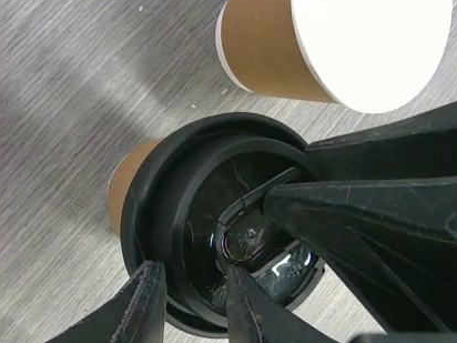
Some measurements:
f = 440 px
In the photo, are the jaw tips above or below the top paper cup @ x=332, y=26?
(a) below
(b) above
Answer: a
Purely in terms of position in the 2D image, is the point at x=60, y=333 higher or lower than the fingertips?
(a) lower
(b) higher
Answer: a
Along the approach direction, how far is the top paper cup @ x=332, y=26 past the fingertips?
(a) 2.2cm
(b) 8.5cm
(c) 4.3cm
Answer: b
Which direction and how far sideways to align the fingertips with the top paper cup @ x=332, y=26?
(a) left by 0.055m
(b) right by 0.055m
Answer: b
